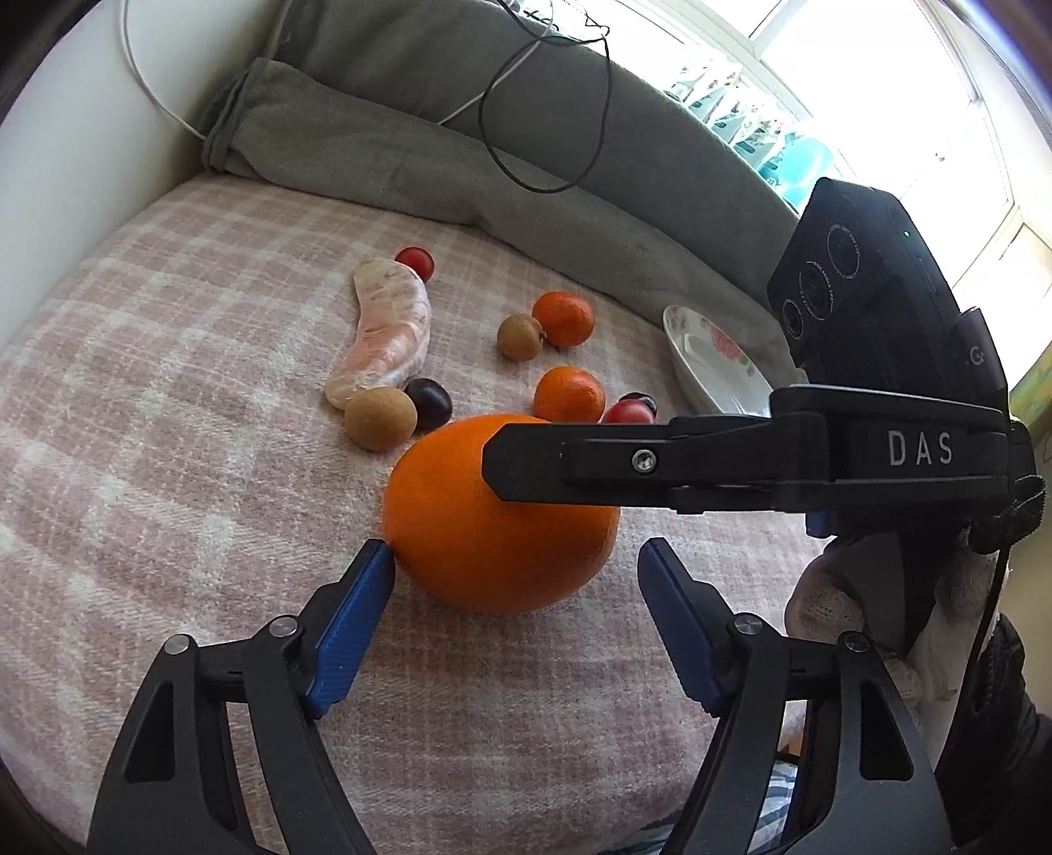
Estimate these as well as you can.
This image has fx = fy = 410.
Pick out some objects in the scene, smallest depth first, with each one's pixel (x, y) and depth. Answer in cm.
large orange fruit: [472, 549], 10.1 cm
brown round fruit: [381, 419], 14.4 cm
plastic-wrapped sausage: [389, 346], 16.4 cm
black round fruit: [432, 404], 16.9 cm
brown round fruit: [519, 338], 21.7 cm
small red fruit: [418, 259], 22.0 cm
large orange fruit: [566, 319], 24.2 cm
gray cloth: [503, 218], 29.4 cm

